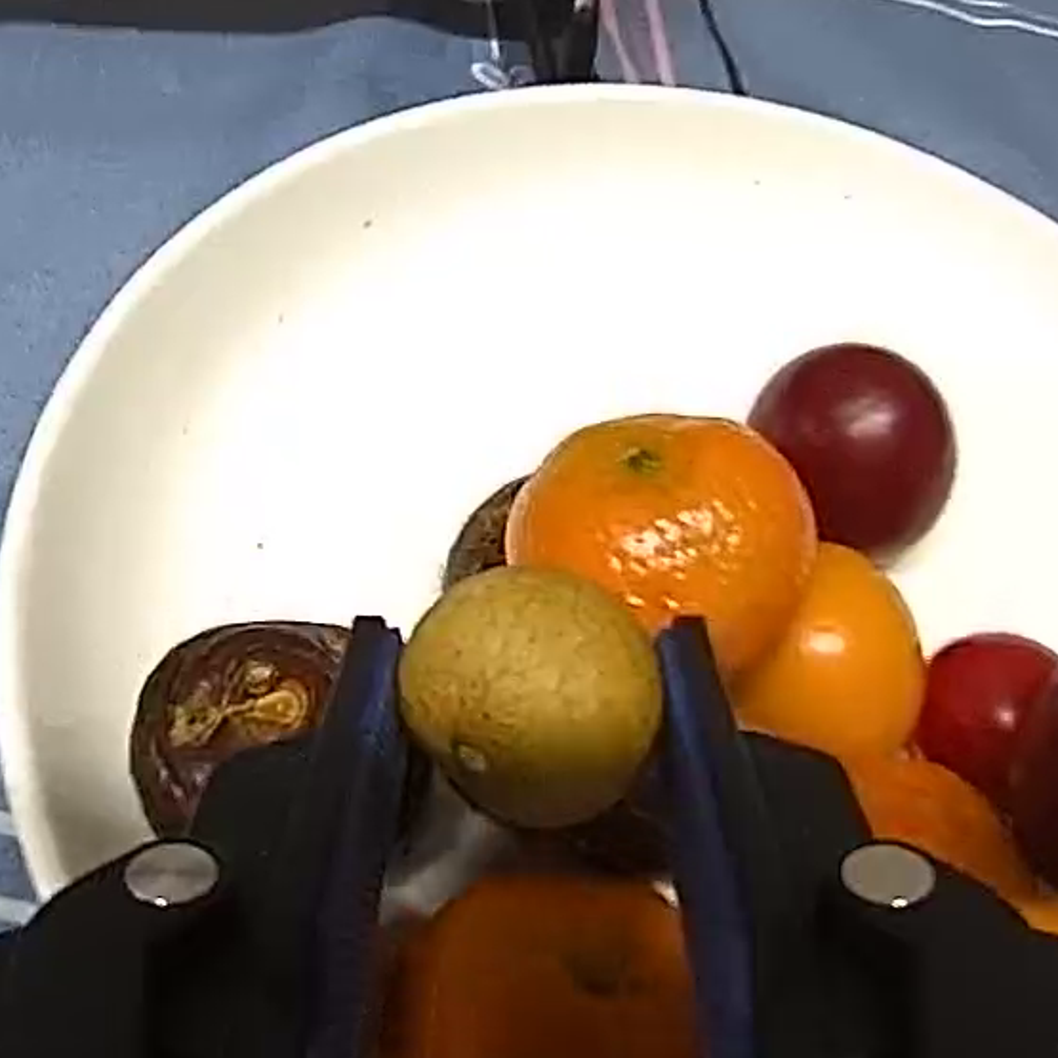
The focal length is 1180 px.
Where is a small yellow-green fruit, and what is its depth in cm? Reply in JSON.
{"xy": [532, 691], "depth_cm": 10.7}
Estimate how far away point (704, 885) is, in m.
0.086
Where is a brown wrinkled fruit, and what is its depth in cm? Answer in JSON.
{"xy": [227, 706], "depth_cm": 15.3}
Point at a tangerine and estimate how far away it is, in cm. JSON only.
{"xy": [666, 525], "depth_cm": 15.4}
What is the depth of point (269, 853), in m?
0.084
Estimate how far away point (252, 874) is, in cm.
8.2
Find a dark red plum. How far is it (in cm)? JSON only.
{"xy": [856, 439], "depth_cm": 19.7}
